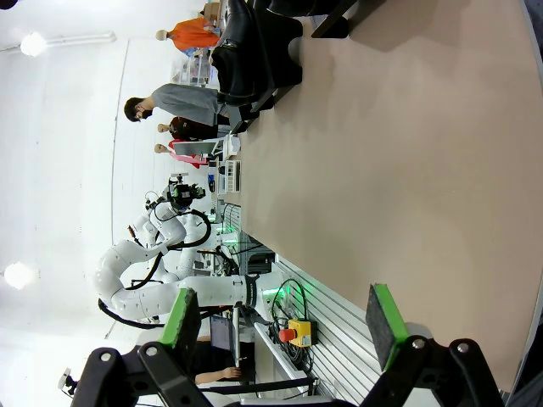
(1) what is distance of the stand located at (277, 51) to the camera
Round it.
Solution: Estimated at 23in.
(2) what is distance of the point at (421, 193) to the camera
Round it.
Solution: Estimated at 11in.
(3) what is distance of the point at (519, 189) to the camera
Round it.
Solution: Estimated at 7in.
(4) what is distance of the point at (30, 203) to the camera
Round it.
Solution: Estimated at 160in.
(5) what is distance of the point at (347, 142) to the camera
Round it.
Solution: Estimated at 17in.
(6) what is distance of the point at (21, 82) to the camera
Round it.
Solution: Estimated at 154in.
